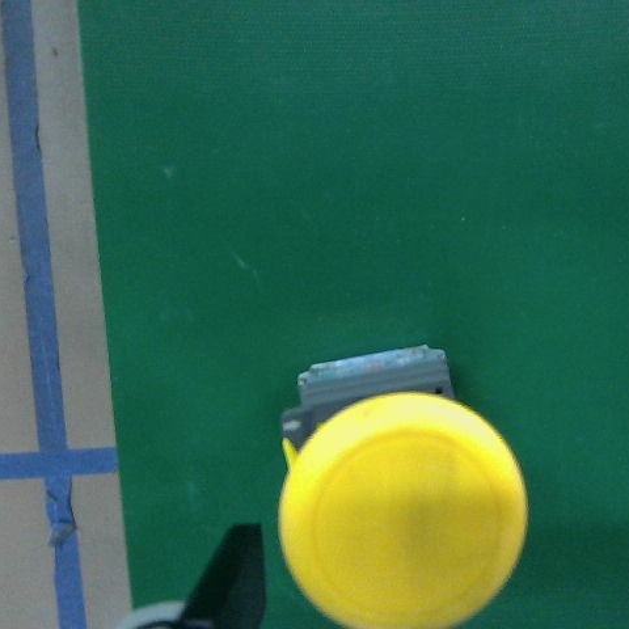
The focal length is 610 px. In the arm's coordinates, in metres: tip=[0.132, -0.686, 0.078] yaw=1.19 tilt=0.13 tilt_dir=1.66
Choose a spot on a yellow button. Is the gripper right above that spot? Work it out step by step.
Yellow button: at (404, 510)
Where the gripper would land: (444, 534)
Gap right in the picture ≈ -0.014 m
Gap up in the picture ≈ 0.018 m
Picture right, in the arm's axes = (cos(yaw), sin(yaw)) = (cos(1.19), sin(1.19)) = (0.372, 0.928)
Picture up, in the arm's axes = (-sin(yaw), cos(yaw)) = (-0.928, 0.372)
Move = gap right * picture right + gap up * picture up = -0.014 * (0.372, 0.928) + 0.018 * (-0.928, 0.372) = (-0.022, -0.006) m
Goal = tip + move = (0.132, -0.686) + (-0.022, -0.006) = (0.110, -0.692) m
Distance to move = sqrt((-0.022)^2 + (-0.006)^2) = 0.023 m
Lined up (within 0.02 m)? 0.023 >= 0.02, so no
